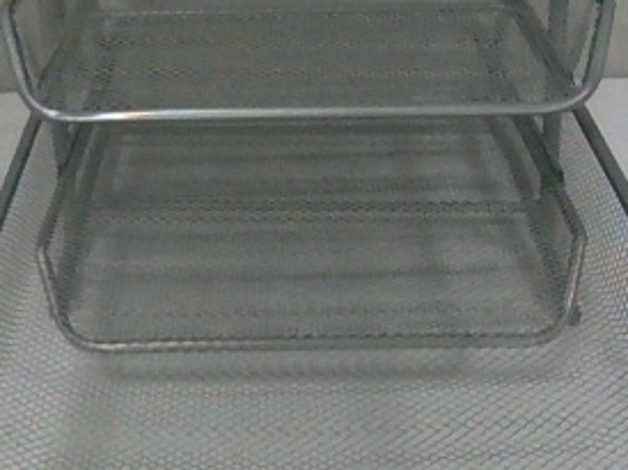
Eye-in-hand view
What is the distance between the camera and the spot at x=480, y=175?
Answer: About 61.4 cm
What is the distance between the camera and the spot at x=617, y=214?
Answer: About 42.4 cm
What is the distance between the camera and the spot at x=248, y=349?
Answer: About 47.9 cm
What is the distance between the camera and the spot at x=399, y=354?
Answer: About 48.3 cm
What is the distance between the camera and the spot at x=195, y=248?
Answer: About 54.7 cm
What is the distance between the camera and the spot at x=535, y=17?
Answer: About 47.8 cm
